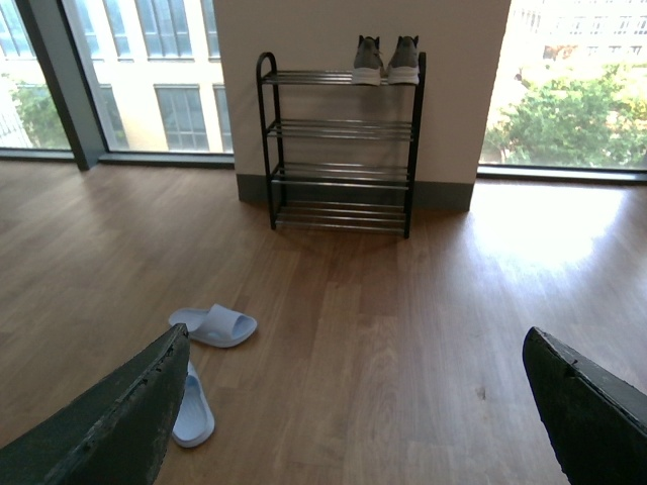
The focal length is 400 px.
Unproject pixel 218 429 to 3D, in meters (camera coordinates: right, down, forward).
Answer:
(-0.193, 0.336, 0.736)

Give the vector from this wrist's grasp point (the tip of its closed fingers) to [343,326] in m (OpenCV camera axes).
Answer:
(0.038, 0.167, 0.856)

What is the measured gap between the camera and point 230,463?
686 mm

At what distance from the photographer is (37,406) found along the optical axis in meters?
0.776

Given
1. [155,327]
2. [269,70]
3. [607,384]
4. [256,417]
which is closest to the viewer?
[607,384]

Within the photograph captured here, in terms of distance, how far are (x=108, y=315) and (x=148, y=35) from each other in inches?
51.22

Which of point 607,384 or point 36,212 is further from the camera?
point 36,212

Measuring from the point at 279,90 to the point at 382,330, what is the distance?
866 millimetres

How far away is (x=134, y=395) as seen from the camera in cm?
7.4

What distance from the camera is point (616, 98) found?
4.953 feet

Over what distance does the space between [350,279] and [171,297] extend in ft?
1.565

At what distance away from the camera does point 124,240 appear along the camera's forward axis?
1284 millimetres

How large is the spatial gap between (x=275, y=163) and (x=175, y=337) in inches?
55.73

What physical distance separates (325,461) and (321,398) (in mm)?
125

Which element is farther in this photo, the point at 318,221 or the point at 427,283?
the point at 318,221

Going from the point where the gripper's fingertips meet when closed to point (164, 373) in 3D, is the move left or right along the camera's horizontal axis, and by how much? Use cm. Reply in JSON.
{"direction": "left", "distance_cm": 4.1}

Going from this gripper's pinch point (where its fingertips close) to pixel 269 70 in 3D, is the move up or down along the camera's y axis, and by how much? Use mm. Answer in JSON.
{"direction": "up", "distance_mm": 585}

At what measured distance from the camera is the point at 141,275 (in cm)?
112.3

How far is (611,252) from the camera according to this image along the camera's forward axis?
1249 millimetres

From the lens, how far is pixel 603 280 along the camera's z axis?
112.3cm

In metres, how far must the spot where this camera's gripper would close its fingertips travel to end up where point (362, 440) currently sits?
0.698

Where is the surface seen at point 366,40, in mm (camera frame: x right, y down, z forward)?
(123, -595, 1154)

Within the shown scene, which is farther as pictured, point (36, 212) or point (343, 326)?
point (36, 212)

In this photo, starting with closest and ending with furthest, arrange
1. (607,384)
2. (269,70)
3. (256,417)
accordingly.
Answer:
(607,384) < (256,417) < (269,70)

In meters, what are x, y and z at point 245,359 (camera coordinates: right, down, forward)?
(-0.171, 0.243, 0.873)

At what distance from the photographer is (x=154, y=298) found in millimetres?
1039

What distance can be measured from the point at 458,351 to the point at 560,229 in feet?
2.513
